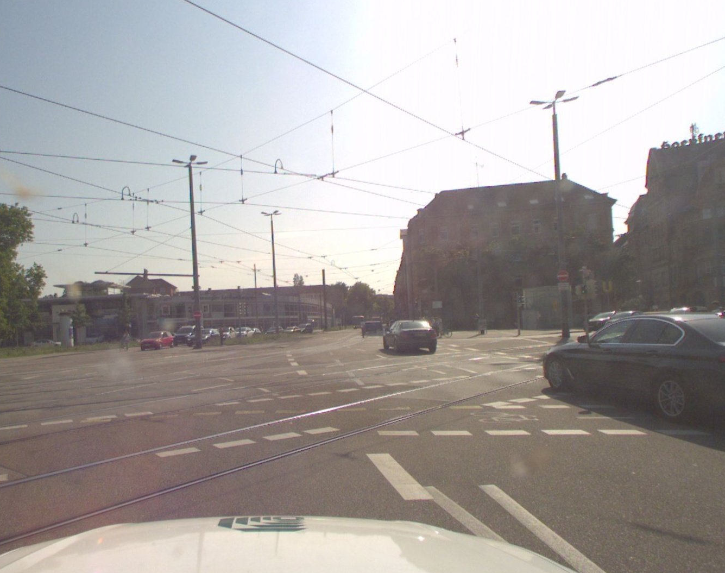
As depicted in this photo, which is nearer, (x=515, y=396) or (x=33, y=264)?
(x=515, y=396)

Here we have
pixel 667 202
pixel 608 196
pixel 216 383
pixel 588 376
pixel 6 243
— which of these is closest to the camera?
pixel 588 376

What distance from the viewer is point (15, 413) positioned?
8743 mm

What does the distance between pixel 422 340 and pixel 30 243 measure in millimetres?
53998

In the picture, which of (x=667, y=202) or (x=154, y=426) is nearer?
(x=154, y=426)

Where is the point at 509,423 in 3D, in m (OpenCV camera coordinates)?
(1.91, 1.88, 7.74)

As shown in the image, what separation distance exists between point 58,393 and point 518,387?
10.6 m

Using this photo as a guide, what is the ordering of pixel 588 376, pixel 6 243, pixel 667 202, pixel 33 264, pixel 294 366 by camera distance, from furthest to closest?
1. pixel 667 202
2. pixel 33 264
3. pixel 6 243
4. pixel 294 366
5. pixel 588 376

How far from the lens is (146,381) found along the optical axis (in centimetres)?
1446

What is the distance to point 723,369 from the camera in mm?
7276

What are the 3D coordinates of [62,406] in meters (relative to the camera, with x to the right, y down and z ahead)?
(-6.20, 2.44, 9.75)

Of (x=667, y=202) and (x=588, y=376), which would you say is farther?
(x=667, y=202)

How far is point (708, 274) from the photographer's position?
75.5 m

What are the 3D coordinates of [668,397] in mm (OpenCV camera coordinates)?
(3994, 1523, 8106)

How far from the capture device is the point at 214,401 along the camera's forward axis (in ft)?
33.1

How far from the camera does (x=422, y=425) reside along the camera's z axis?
7.49 m

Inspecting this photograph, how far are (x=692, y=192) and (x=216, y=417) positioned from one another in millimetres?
96749

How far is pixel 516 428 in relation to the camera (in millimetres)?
7494

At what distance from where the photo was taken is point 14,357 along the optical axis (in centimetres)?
3588

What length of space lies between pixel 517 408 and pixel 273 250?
2077 inches

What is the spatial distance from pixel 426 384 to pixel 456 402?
2.53 m

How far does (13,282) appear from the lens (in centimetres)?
5120

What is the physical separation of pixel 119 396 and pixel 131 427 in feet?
13.4
